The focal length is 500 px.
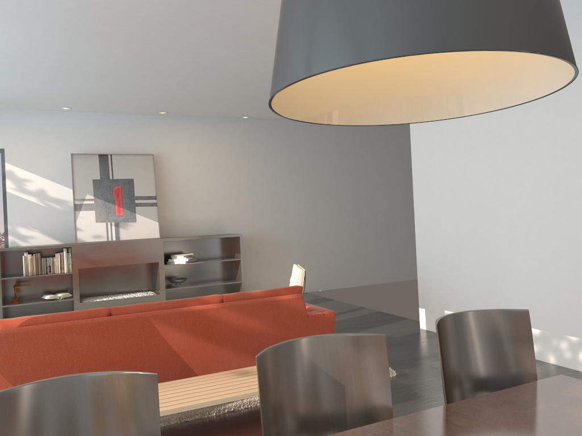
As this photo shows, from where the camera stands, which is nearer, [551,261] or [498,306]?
[551,261]

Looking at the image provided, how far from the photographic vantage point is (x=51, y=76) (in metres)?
5.83

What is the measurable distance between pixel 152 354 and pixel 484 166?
3564 millimetres

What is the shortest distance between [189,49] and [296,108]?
4373mm

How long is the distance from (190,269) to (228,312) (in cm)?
479

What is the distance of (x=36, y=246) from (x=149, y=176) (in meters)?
1.94

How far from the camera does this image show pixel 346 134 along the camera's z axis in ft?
31.8

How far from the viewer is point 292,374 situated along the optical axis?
167 cm

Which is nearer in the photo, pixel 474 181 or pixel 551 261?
pixel 551 261

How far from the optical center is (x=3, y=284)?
6872 mm

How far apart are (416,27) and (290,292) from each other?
3.24 meters

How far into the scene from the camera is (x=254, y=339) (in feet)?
12.1

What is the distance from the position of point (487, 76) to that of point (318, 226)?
8.25 m

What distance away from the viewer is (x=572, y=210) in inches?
164

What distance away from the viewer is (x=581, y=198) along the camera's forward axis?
409cm

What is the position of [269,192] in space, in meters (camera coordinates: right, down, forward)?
(-0.39, -0.38, 8.98)

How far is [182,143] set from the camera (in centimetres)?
834

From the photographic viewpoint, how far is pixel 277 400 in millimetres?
1604

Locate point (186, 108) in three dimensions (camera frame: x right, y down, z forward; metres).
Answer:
(-1.60, -1.62, 7.75)

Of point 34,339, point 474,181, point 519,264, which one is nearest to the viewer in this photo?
point 34,339

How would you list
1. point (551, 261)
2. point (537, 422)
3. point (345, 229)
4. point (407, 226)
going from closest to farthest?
point (537, 422), point (551, 261), point (345, 229), point (407, 226)

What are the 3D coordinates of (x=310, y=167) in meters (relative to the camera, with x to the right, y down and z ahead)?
(0.36, -0.85, 9.35)

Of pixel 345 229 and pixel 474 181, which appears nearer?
pixel 474 181
